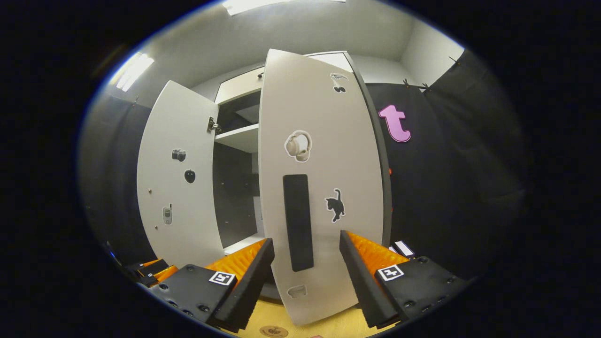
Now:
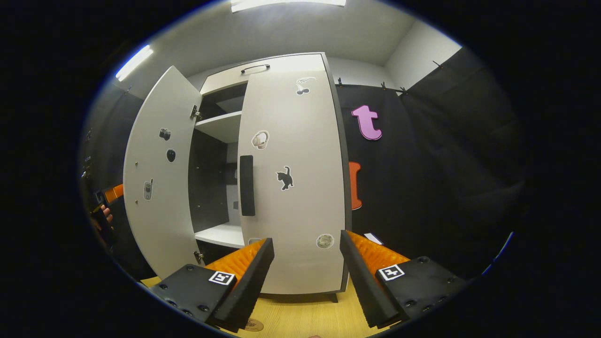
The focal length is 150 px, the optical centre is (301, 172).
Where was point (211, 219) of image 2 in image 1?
[239, 233]
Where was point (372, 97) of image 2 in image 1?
[396, 96]
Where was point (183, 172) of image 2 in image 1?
[207, 190]
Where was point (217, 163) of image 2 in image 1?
[243, 175]
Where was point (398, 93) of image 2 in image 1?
[421, 89]
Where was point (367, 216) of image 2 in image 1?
[398, 223]
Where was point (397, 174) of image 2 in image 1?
[427, 178]
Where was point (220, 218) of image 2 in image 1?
[248, 230]
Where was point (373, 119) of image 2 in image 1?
[400, 119]
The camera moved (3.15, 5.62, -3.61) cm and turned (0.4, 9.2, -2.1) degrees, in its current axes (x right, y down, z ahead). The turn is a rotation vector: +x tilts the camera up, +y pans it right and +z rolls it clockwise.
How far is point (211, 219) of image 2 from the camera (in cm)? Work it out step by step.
Same point in image 1: (239, 233)
Lens distortion: too large to triangulate
Depth by eye ~ 53.8 cm
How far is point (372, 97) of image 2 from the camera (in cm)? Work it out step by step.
Same point in image 1: (396, 96)
Lens distortion: too large to triangulate
Depth by eye ~ 90.0 cm
